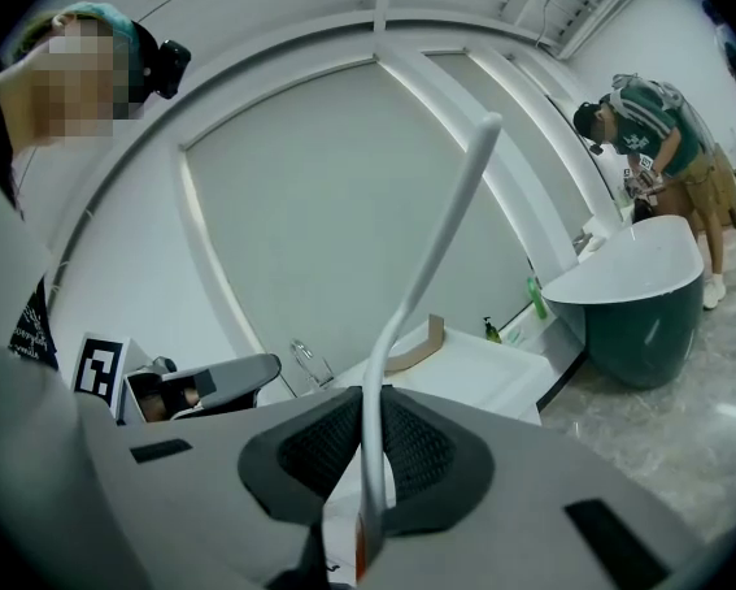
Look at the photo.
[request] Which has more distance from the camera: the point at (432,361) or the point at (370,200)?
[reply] The point at (370,200)
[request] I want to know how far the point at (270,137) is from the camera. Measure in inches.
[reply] 33.7 inches
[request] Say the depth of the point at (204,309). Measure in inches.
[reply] 26.6 inches
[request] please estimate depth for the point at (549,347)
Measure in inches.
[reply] 29.3 inches
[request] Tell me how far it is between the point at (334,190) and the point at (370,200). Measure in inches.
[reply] 7.5 inches
